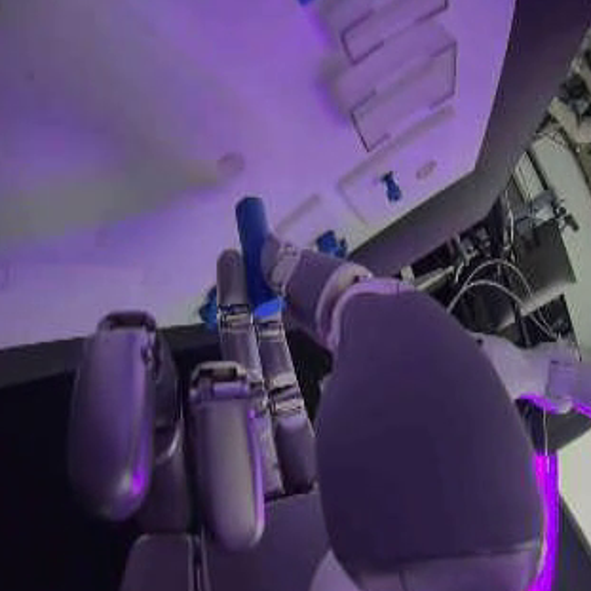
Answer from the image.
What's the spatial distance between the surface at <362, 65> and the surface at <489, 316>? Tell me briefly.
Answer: I get 1704 millimeters.
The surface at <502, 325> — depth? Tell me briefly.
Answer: 1247 millimeters from the camera.
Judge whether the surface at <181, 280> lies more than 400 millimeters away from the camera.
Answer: No
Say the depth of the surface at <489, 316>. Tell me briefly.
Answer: Looks like 1314 millimeters.
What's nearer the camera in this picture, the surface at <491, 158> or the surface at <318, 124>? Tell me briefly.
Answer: the surface at <318, 124>
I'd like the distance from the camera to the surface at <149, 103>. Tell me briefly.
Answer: Approximately 93 millimeters.
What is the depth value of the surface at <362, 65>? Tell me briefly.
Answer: About 107 millimeters from the camera.
